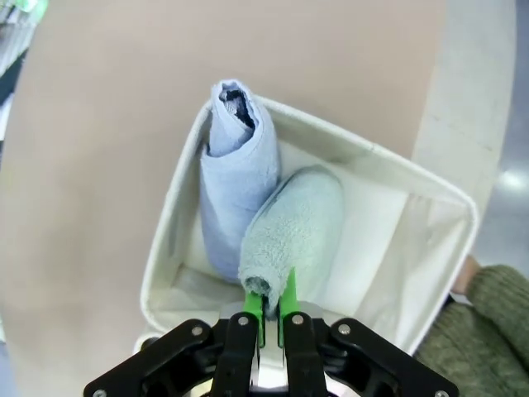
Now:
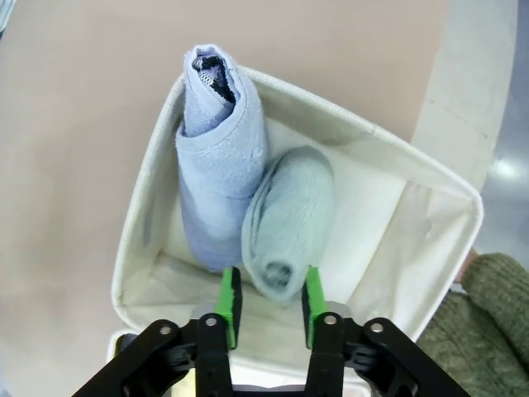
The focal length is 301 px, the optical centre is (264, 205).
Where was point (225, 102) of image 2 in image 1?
[246, 128]
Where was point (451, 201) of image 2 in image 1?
[448, 209]
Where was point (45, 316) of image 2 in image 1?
[65, 328]
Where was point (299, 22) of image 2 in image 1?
[305, 51]
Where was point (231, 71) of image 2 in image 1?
[250, 102]
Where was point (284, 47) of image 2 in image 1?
[292, 75]
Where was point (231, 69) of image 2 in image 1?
[250, 101]
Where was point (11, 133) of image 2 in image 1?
[35, 153]
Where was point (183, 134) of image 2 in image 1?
[208, 155]
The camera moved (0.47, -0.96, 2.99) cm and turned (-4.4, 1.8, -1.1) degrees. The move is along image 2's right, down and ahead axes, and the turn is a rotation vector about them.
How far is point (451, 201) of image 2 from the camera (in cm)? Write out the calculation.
In image 1: (448, 209)
Lens distortion: too large to triangulate
Depth ≈ 25.8 cm
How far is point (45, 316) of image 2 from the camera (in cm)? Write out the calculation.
In image 1: (65, 328)
Lens distortion: too large to triangulate
Depth ≈ 36.9 cm
